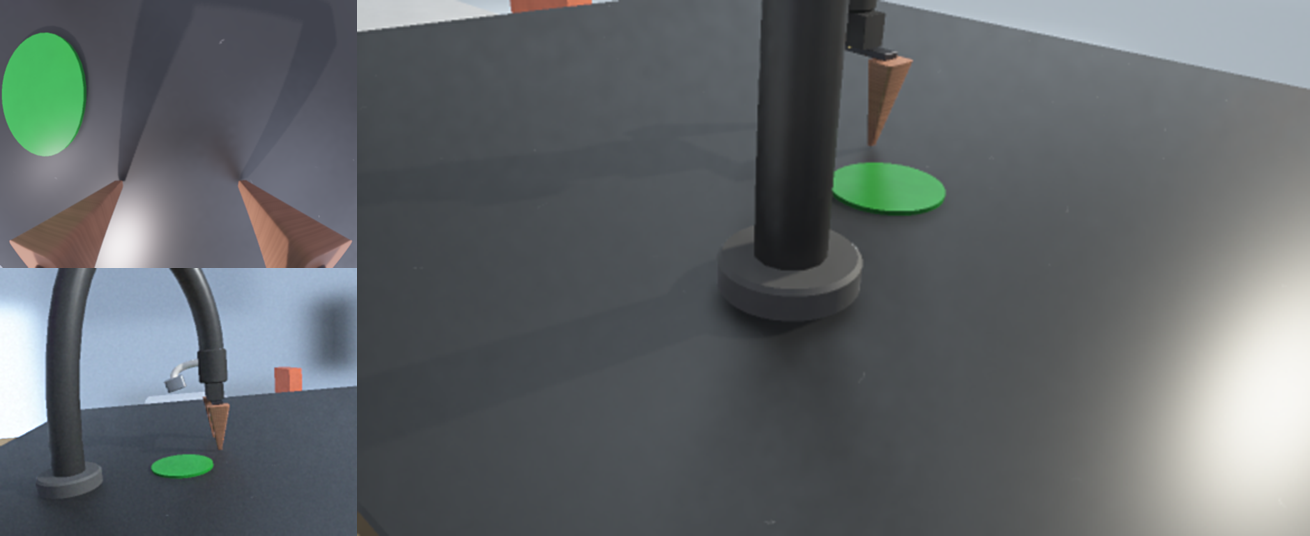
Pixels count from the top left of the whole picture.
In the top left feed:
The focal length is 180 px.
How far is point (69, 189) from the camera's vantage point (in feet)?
0.406

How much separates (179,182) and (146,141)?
3.7 centimetres

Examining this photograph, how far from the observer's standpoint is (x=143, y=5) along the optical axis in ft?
0.292

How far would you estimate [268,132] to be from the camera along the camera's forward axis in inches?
4.36

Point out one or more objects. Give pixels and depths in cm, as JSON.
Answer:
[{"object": "coaster", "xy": [44, 94], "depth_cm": 9.9}]

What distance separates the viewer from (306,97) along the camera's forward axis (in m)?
0.104

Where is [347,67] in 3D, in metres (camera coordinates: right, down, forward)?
(0.145, -0.057, 0.095)

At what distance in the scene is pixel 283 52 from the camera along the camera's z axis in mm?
96

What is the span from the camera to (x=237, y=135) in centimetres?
11.1

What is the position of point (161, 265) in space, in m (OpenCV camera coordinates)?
(-0.018, 0.137, 0.149)

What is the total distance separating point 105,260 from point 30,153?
13.6 centimetres

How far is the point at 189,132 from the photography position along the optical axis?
111 mm

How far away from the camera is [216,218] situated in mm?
130
